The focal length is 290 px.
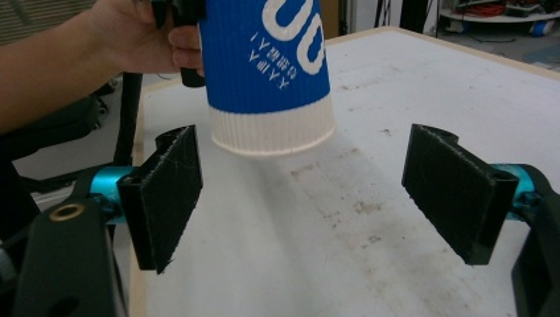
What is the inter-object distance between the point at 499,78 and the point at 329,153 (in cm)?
27.5

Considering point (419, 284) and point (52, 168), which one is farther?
point (52, 168)

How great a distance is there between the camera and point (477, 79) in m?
0.38

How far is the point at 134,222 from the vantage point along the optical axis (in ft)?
0.24

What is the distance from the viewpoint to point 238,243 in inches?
8.66

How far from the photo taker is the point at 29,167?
5.269ft

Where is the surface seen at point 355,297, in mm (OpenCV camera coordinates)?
(48, 87, 178)

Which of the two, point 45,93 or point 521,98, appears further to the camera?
point 521,98

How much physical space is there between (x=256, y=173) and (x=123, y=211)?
0.20 metres

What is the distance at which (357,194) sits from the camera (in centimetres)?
24.5

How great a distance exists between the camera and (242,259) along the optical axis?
209 millimetres

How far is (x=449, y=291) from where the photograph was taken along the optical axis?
17.4 centimetres

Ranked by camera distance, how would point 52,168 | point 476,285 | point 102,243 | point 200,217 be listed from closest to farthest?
point 102,243 < point 476,285 < point 200,217 < point 52,168

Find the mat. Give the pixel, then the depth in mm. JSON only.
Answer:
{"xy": [344, 198], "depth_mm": 243}

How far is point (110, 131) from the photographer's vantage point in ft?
5.96

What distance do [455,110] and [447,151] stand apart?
293 millimetres

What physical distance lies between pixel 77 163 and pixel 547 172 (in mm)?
1887

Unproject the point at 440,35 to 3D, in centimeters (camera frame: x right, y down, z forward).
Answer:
(141.1, -108.4, 248.7)
